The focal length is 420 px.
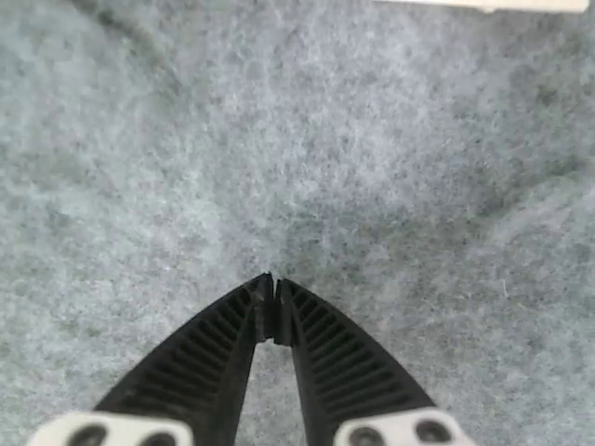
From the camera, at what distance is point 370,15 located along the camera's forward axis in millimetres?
108

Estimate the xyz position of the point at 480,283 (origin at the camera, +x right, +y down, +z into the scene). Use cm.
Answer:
(5.4, 1.9, 13.0)

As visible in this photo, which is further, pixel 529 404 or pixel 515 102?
pixel 529 404

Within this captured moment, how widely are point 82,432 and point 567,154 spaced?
135 mm

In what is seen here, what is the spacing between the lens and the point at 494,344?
0.136 metres

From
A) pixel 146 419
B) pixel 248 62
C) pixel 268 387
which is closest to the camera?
pixel 146 419

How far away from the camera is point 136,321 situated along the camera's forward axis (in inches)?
4.97

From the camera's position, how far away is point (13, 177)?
11.2 cm

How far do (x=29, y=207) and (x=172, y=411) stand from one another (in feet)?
0.241

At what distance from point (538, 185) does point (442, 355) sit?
6.0cm

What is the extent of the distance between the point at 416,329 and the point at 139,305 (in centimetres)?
8.5

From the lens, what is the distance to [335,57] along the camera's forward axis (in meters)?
0.110

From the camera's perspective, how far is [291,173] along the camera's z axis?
0.117 metres

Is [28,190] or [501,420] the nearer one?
[28,190]

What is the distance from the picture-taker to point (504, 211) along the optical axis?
0.124 m

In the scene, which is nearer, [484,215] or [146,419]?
[146,419]

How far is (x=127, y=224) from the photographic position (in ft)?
0.386

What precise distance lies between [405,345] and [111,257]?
0.093m

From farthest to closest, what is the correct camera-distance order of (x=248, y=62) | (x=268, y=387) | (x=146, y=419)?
(x=268, y=387)
(x=248, y=62)
(x=146, y=419)

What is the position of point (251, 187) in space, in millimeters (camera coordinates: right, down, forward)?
(-15, -10, 117)

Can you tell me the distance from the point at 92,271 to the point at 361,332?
0.257 ft

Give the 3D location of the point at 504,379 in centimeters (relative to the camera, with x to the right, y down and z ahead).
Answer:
(6.6, 5.2, 14.0)

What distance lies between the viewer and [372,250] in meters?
0.124
